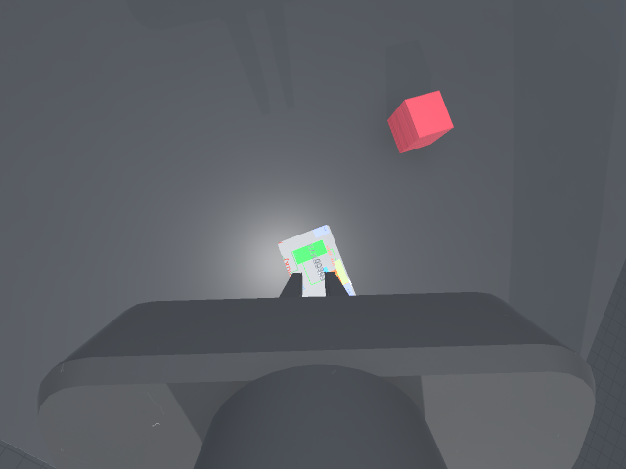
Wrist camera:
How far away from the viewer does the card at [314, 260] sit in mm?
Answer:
The card at [314, 260] sits 249 mm from the camera.
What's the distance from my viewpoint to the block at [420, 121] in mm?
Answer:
Looking through the camera, the block at [420, 121] is about 239 mm away.
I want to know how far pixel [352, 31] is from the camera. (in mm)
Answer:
The picture puts pixel [352, 31] at a depth of 281 mm.
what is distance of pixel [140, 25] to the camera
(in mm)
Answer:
From the lens, pixel [140, 25] is about 246 mm away.
